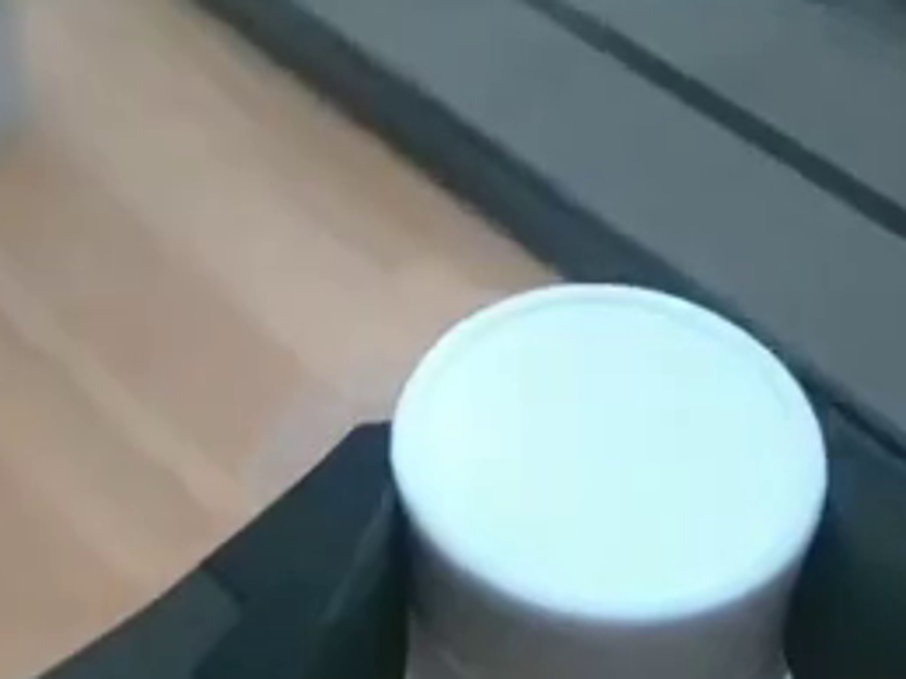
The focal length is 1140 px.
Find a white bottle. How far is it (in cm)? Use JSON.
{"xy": [610, 439], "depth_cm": 9.4}
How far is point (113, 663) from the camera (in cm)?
6.2
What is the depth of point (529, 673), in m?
0.089
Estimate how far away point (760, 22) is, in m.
2.228
